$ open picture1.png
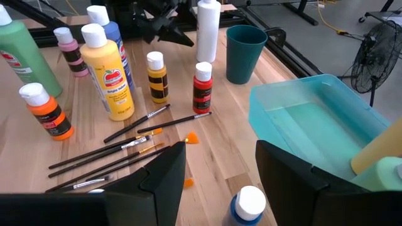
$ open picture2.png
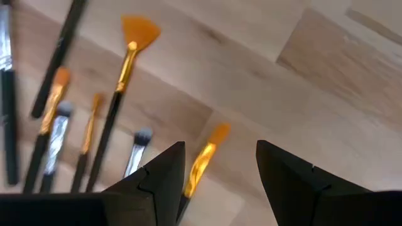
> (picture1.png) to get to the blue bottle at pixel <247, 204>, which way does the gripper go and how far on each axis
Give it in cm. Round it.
Shift 3 centimeters right, 9 centimeters down and 5 centimeters forward.
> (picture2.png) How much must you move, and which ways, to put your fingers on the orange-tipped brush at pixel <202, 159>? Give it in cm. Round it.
Shift 1 centimeter left, 2 centimeters down and 2 centimeters forward.
